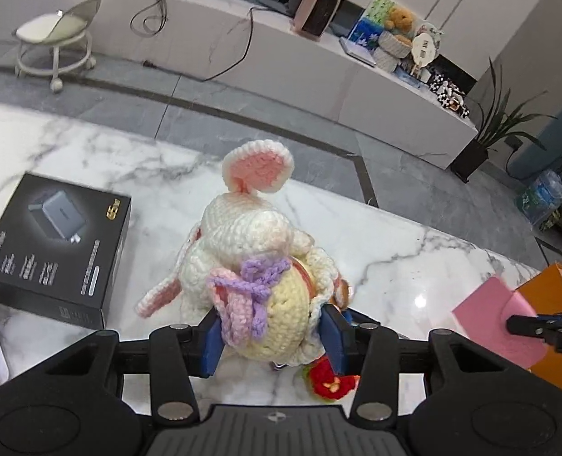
**Question:** Along the viewing direction, how far away is the marble table at (47, 147) (cm)? No need to be exact.
**Answer:** Somewhere near 30 cm.

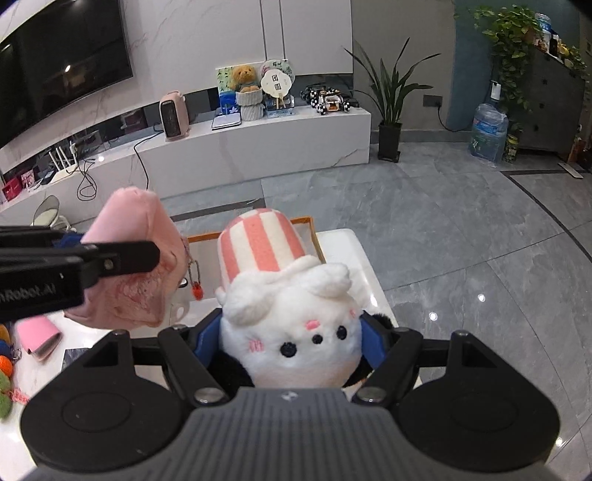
**Question:** Along the viewing direction, how far away is the pink-striped hat at (261, 244) (cm)? No need to be exact.
**Answer:** Somewhere near 13 cm.

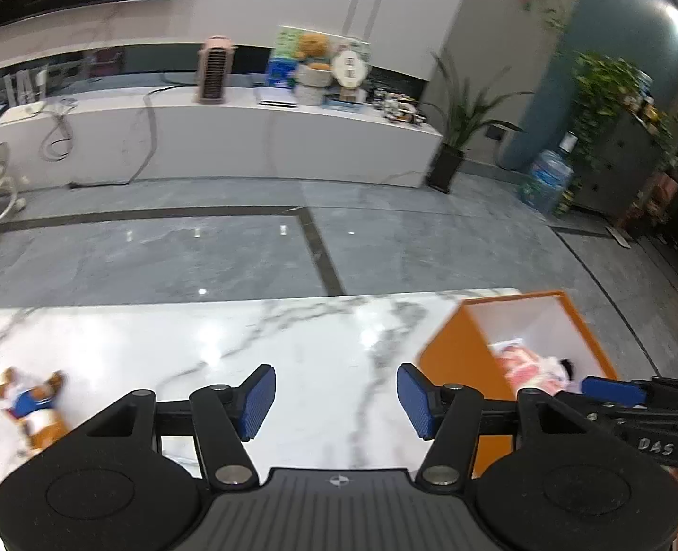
**Question:** Along the viewing direction, how far away is the surface at (491, 309) (cm)? No need to be exact.
**Answer:** Somewhere near 38 cm.

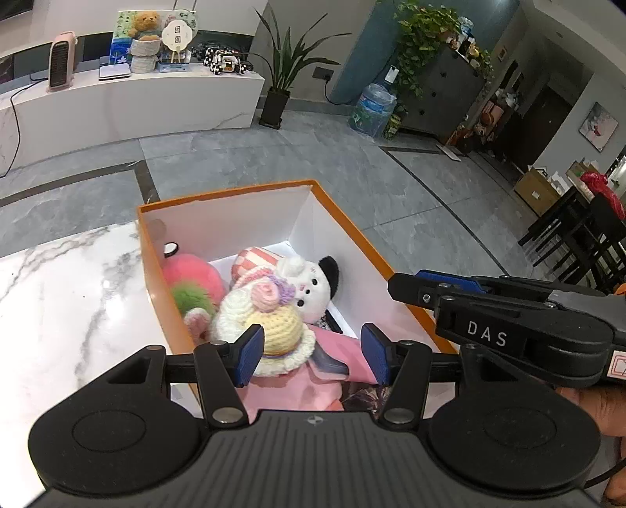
**Question:** Along the viewing direction, how far away is the white plush animal at (313, 289) (cm)? No need to be exact.
**Answer:** Somewhere near 30 cm.

